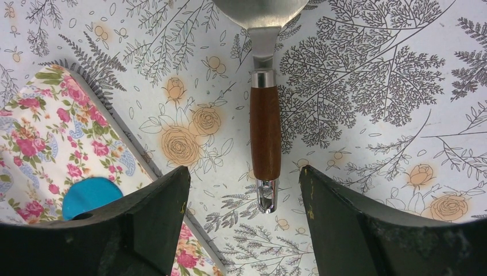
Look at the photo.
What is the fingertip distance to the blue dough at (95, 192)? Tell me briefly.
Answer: My estimate: 221mm.
